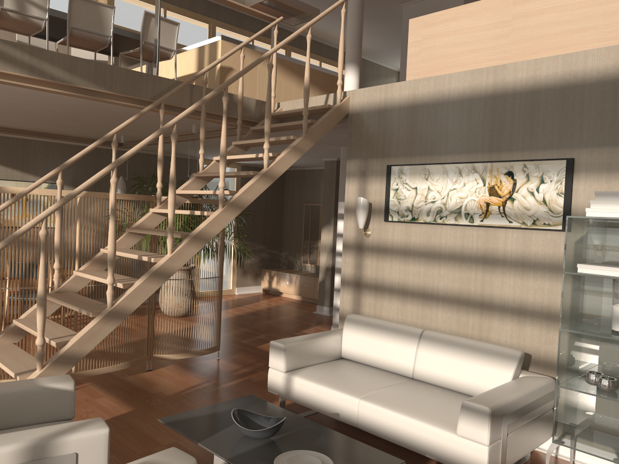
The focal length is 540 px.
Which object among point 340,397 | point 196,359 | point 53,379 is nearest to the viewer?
point 53,379

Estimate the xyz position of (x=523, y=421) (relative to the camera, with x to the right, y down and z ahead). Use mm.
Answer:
(1235, 1092, 3090)

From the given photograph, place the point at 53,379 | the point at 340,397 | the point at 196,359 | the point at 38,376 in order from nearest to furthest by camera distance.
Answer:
the point at 53,379, the point at 38,376, the point at 340,397, the point at 196,359

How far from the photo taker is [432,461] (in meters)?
3.42

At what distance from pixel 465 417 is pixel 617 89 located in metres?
2.25

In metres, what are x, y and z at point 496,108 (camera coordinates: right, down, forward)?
(1.38, -0.91, 3.95)

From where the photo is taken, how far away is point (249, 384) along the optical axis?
15.7 feet

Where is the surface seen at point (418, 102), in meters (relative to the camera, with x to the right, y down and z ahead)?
(0.90, -1.07, 4.43)

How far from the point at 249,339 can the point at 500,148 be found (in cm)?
381

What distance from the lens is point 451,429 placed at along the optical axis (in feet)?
9.79

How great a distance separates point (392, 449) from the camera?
3578mm

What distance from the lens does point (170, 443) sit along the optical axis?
3504 millimetres

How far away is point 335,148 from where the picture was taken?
6968 millimetres

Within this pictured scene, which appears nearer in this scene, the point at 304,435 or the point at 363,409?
the point at 304,435

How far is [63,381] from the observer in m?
2.90

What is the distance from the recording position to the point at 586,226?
3.20 metres

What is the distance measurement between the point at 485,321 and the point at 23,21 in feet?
15.5

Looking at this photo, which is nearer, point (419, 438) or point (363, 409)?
point (419, 438)

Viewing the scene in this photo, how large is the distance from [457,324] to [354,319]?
801mm

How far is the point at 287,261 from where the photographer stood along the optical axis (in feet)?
34.3

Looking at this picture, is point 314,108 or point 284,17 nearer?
point 314,108

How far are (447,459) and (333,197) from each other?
5.52 metres

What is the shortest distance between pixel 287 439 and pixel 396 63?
35.7 ft
